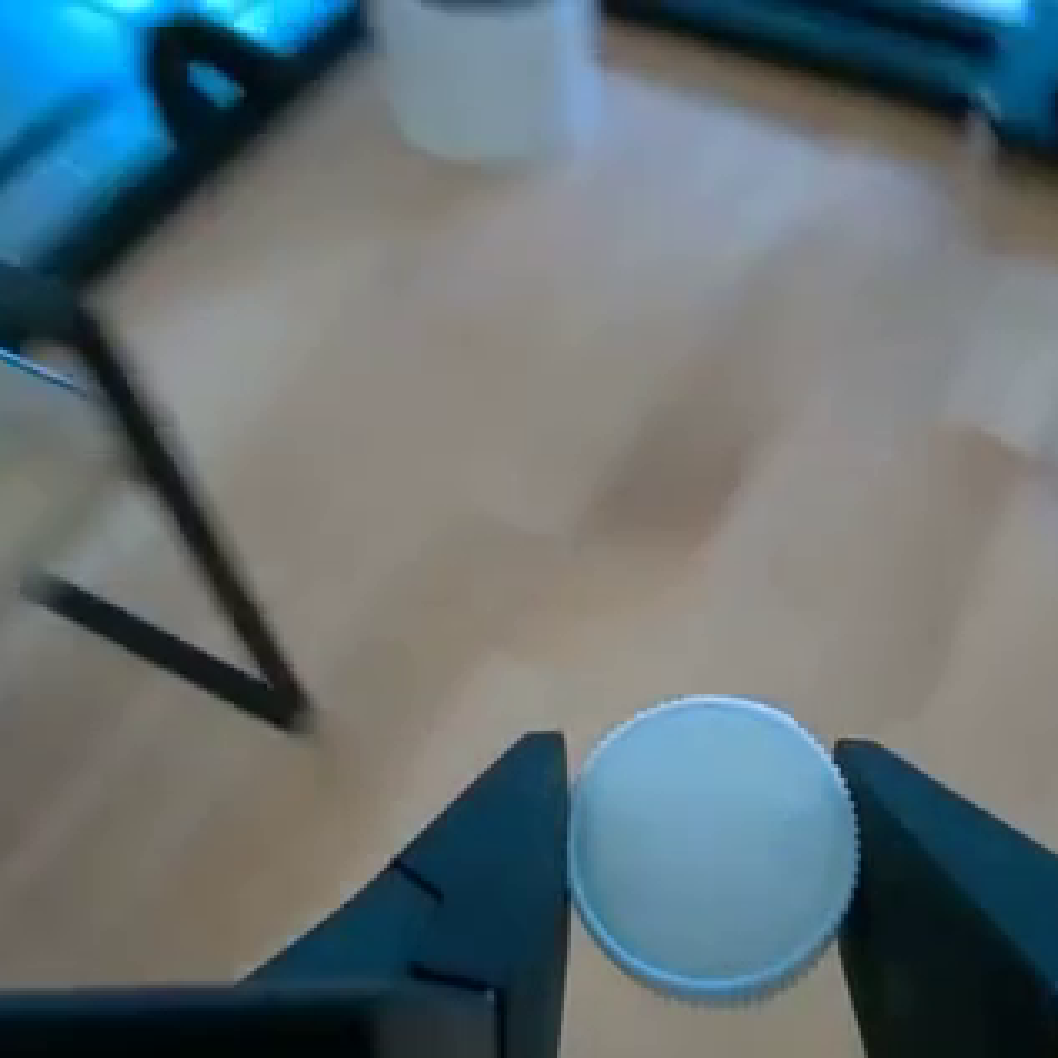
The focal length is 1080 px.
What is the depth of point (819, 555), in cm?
39.6
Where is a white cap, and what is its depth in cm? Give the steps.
Position in the image: (715, 832)
Edges: (714, 699), (714, 999)
Size in the image = 999 - 699 = 300 px
Real size ~ 2.7 cm
Depth = focal length * real size / size in the image = 1080 * 2.7 / 300 = 9.7 cm
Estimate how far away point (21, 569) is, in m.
0.219
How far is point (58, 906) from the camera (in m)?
0.326
